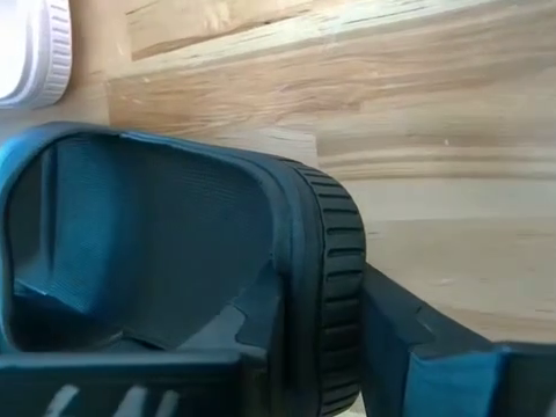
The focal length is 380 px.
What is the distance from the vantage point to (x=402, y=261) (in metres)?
0.153

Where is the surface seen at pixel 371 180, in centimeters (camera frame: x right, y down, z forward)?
(3.8, -1.2, 15.4)

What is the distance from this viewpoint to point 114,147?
187 millimetres

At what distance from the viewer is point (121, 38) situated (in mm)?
197

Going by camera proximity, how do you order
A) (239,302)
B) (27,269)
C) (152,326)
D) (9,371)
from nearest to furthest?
(9,371)
(239,302)
(152,326)
(27,269)

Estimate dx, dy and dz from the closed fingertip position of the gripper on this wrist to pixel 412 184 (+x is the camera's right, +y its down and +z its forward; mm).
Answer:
(42, -28, 38)

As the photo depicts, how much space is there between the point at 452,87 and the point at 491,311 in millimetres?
85

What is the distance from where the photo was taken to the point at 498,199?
0.135m

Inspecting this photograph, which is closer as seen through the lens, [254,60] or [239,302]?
[239,302]

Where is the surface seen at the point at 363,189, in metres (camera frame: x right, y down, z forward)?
(0.035, -0.008, 0.156)

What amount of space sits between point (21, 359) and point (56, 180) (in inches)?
7.89

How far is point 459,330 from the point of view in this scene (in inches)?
2.54

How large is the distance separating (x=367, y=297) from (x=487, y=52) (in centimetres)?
10.5

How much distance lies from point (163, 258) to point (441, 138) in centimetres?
13.3

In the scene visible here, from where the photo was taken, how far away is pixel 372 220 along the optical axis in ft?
0.511

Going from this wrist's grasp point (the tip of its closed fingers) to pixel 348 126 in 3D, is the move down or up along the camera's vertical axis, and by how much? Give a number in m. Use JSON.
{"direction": "up", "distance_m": 0.053}

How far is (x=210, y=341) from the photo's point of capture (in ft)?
0.198

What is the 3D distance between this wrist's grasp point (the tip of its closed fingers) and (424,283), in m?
0.064

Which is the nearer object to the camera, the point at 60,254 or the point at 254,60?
the point at 254,60

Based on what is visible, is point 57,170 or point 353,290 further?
point 57,170

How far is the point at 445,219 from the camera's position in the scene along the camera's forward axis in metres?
0.144

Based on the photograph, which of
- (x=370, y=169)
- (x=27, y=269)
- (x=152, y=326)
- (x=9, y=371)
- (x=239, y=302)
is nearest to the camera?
(x=9, y=371)

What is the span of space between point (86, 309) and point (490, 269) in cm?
19.4

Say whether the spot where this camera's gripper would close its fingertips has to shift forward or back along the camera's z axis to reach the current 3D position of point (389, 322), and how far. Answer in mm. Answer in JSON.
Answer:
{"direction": "back", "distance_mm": 42}

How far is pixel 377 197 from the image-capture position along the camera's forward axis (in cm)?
15.4

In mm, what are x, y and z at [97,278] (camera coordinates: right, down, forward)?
(-95, 37, 198)

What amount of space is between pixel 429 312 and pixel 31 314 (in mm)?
206
